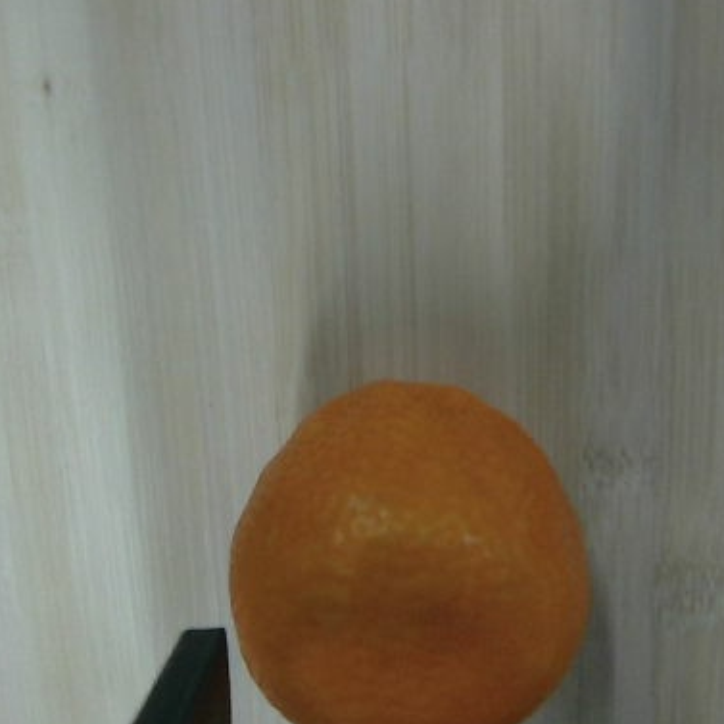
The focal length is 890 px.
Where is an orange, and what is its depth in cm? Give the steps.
Location: (411, 565)
Edges: (243, 654), (562, 494)
Size in the image = √((562 − 243)² + (654 − 494)²) = 357 px
Real size ≈ 7.0 cm
Distance from the camera = focal length × real size / size in the image = 890 × 7.0 / 357 = 17.5 cm
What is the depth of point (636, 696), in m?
0.234
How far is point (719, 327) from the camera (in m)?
0.210
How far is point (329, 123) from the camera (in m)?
0.201
